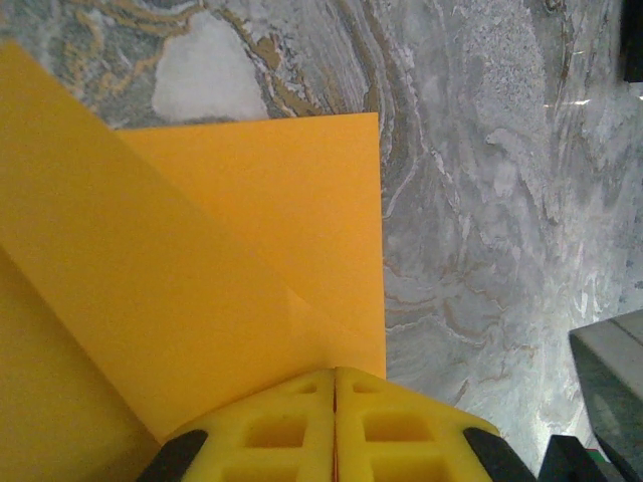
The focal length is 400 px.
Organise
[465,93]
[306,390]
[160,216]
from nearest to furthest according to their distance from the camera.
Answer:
1. [160,216]
2. [306,390]
3. [465,93]

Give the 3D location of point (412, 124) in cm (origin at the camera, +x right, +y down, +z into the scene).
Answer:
(2.3, -3.2, 10.7)

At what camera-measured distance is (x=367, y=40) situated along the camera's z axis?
8.9 cm

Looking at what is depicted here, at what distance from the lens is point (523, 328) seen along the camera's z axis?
213mm

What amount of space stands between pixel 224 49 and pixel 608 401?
0.116 m

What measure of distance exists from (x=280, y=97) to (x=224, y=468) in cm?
6.3

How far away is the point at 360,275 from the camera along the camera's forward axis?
9.4 cm

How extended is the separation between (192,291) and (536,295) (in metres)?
0.213

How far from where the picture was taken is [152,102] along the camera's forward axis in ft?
0.190

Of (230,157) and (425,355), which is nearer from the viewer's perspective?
(230,157)

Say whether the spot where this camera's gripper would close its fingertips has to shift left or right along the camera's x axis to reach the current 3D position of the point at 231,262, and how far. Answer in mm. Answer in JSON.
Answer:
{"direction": "left", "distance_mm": 17}

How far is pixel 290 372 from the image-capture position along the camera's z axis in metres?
0.081

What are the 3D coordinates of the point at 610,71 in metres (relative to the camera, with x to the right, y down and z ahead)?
(0.195, -0.117, 0.268)

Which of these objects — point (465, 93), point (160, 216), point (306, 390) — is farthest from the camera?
point (465, 93)

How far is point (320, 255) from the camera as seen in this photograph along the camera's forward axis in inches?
3.31

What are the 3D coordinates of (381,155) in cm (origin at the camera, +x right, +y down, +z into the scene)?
(1.4, -2.2, 9.9)

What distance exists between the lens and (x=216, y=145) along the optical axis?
0.064 meters

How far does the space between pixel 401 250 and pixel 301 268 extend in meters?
0.042

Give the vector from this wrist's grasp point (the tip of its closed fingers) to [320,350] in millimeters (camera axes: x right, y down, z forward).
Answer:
(-3, -11, -6)

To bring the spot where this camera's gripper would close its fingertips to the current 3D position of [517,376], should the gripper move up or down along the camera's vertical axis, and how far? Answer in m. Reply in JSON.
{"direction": "down", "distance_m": 0.041}

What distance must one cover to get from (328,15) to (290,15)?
10 mm

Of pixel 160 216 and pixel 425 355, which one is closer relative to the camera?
pixel 160 216

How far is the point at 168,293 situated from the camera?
0.197 ft

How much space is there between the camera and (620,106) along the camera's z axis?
1.026 feet

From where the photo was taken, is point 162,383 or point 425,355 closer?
point 162,383

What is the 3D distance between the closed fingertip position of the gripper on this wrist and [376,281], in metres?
0.028

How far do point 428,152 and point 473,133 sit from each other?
0.030m
